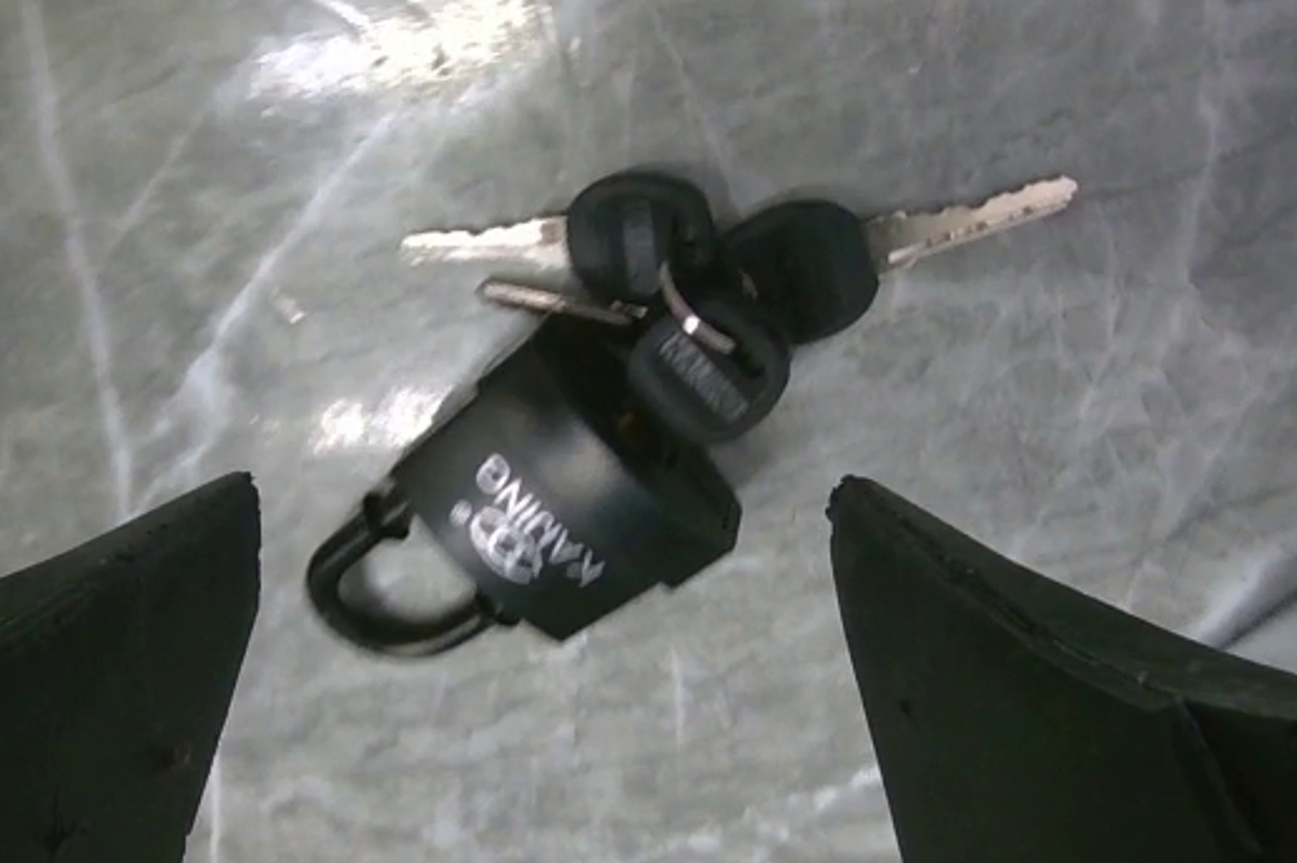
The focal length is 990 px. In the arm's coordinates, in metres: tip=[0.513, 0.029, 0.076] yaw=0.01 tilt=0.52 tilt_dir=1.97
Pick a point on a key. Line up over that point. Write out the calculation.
Key: at (816, 262)
Spot straight below the gripper: (595, 394)
Error right in the image ~ 0.038 m
Error up in the image ~ 0.023 m
Image right, in the arm's axes = (cos(yaw), sin(yaw)) = (cos(0.01), sin(0.01)) = (1.000, 0.010)
Image up, in the arm's axes = (-sin(yaw), cos(yaw)) = (-0.010, 1.000)
Move = error right * image right + error up * image up = 0.038 * (1.000, 0.010) + 0.023 * (-0.010, 1.000) = (0.038, 0.023) m
Target = tip + move = (0.513, 0.029) + (0.038, 0.023) = (0.551, 0.052) m
Distance to move = sqrt(0.038**2 + 0.023**2) = 0.044 m
Already lined up (within 0.02 m)? 0.044 >= 0.02, so no
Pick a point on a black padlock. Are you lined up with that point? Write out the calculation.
Black padlock: at (548, 485)
Spot straight below the gripper: (595, 394)
Error right in the image ~ -0.008 m
Error up in the image ~ -0.018 m
Image right, in the arm's axes = (cos(yaw), sin(yaw)) = (cos(0.01), sin(0.01)) = (1.000, 0.010)
Image up, in the arm's axes = (-sin(yaw), cos(yaw)) = (-0.010, 1.000)
Move = error right * image right + error up * image up = -0.008 * (1.000, 0.010) + (-0.018) * (-0.010, 1.000) = (-0.008, -0.018) m
Target = tip + move = (0.513, 0.029) + (-0.008, -0.018) = (0.505, 0.011) m
Distance to move = sqrt((-0.008)**2 + (-0.018)**2) = 0.01970 m
Lined up (within 0.02 m)? 0.01970 < 0.02, so yes
